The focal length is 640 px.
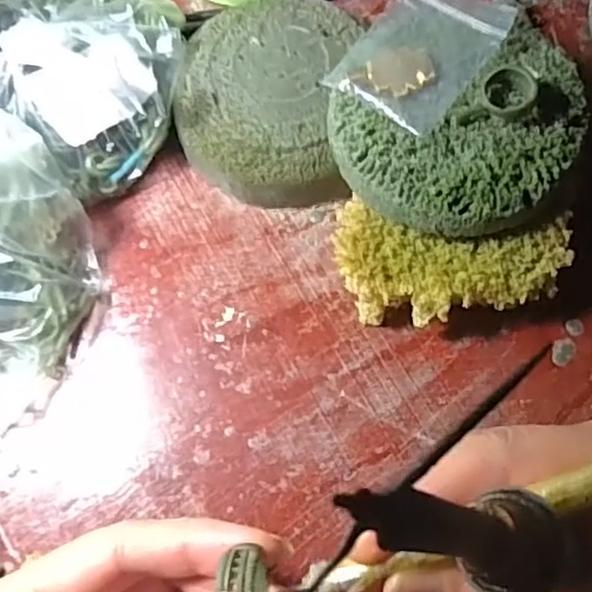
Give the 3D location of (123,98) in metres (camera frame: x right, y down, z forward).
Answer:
(-0.076, -0.088, 0.296)

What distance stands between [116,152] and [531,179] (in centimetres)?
18.8

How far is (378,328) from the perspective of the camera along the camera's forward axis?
0.287m

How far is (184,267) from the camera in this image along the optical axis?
0.307 m

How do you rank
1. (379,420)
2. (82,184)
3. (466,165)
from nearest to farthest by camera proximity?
1. (466,165)
2. (379,420)
3. (82,184)

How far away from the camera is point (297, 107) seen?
29.0 cm

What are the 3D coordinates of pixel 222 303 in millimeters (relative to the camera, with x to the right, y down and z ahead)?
(-33, 3, 299)

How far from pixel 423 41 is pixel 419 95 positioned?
0.033m

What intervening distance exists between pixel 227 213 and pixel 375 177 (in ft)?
0.297

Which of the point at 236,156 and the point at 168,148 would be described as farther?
the point at 168,148

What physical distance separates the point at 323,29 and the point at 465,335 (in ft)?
0.523

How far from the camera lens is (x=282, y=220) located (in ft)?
1.020

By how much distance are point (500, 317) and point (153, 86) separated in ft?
0.628

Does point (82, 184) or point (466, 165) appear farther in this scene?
point (82, 184)

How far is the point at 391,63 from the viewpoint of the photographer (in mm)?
256

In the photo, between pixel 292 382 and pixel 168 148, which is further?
pixel 168 148

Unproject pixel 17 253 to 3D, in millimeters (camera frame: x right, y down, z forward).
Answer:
(-115, -18, 282)

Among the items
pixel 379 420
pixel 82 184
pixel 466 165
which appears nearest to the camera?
pixel 466 165

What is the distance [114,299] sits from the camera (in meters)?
0.303

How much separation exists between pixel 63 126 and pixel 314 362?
0.502 ft

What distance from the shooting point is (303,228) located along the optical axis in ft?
1.010

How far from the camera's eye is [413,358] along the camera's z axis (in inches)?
11.06

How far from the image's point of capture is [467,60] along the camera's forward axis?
25.8 cm
